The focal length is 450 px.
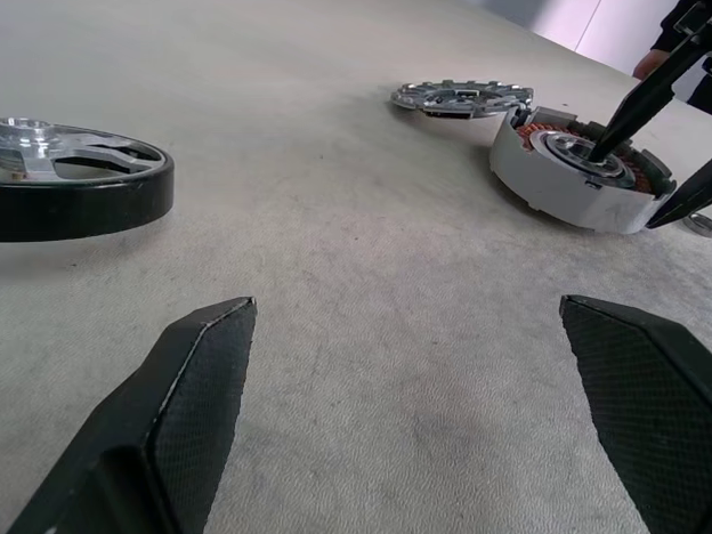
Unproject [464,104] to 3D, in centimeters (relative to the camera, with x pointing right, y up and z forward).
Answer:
(6.3, 9.5, 26.2)

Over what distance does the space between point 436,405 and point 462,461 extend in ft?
0.051

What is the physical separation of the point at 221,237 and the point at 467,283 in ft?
0.284

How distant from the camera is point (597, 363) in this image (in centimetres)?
8.8

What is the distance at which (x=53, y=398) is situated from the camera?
0.319 ft

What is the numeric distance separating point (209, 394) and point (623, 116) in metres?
0.220

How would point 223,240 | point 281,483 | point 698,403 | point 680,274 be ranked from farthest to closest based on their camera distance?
1. point 680,274
2. point 223,240
3. point 281,483
4. point 698,403

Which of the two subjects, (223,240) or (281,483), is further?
(223,240)

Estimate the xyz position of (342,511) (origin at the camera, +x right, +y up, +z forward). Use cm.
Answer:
(-0.3, -5.1, 9.2)

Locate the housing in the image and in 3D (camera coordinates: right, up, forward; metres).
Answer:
(565,184), at (0.093, 0.037, 0.198)

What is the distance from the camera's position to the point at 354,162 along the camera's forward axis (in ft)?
0.689

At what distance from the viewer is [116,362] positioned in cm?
10.8

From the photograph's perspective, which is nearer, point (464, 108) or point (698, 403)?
point (698, 403)

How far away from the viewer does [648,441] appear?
7.1 cm

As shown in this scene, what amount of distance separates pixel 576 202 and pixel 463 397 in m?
0.122

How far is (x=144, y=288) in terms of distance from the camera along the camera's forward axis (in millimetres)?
127

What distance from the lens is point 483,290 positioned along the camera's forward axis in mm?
161

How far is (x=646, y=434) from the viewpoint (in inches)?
2.82
